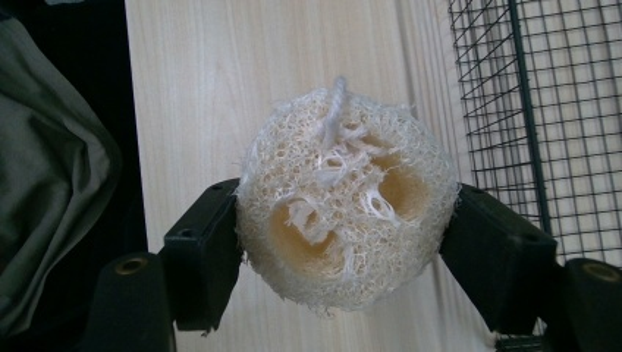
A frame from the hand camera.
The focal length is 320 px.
[request] Would you mind estimating how wide the loofah at [348, 188] is, in centimetres? Leave out the unit.
[reply] 5.0
